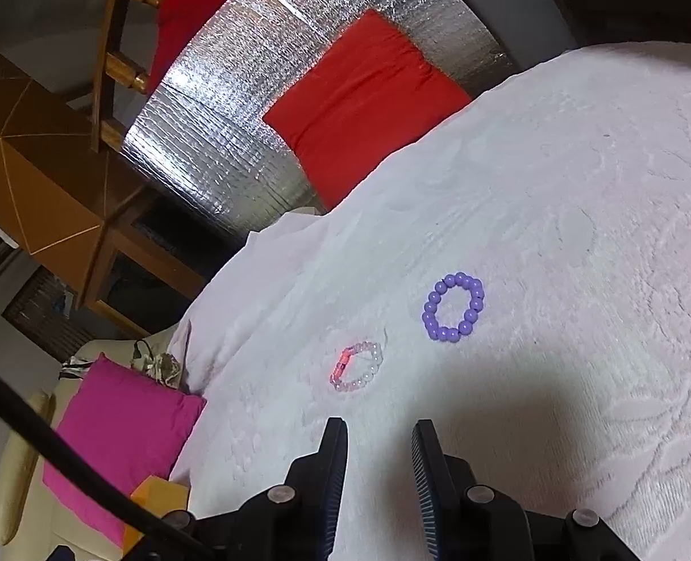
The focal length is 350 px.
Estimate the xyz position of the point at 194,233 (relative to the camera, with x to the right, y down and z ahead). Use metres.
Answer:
(-0.493, -0.168, 1.070)

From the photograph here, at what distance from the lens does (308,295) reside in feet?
1.553

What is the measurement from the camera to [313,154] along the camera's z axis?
785 mm

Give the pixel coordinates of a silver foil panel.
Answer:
[233, 124]

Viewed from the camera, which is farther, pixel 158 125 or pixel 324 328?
pixel 158 125

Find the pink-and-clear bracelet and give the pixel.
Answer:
(357,367)

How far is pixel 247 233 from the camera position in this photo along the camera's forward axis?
1.119 m

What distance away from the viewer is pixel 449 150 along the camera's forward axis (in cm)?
44.2

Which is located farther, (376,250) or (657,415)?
(376,250)

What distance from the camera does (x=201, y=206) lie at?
105.6 cm

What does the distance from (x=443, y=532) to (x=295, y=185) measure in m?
1.031

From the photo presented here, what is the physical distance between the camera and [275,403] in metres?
0.364

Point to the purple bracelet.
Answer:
[453, 307]

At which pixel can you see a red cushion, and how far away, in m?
(364, 101), 0.695 m

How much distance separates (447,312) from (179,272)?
0.916m

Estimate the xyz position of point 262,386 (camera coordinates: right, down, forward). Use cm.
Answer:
(-10.5, 12.8, 41.2)

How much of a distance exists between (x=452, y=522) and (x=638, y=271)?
180 millimetres

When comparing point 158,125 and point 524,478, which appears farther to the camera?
point 158,125

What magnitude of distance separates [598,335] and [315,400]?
0.806 ft

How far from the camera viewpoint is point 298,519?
66 mm

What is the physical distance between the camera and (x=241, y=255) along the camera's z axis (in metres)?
0.715
